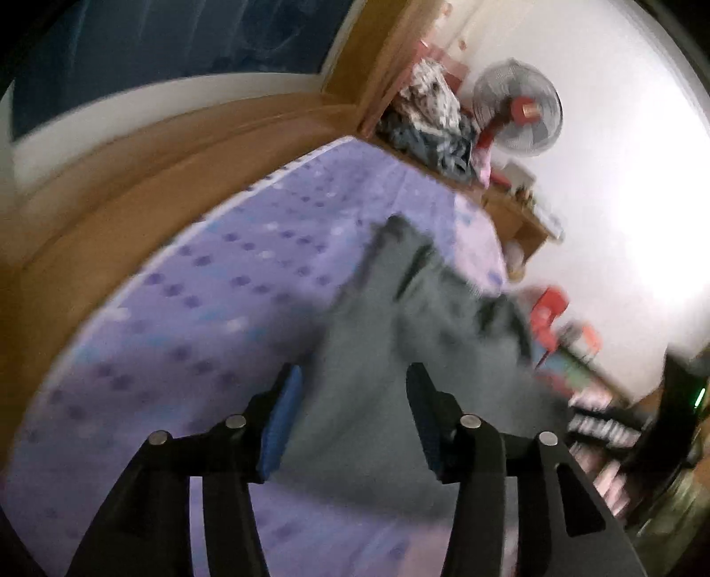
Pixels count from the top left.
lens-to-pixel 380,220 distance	37 centimeters.
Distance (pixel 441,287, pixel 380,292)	9 centimeters.
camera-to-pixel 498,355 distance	24 centimeters.
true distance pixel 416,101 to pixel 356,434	92 centimeters.
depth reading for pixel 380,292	26 centimeters.
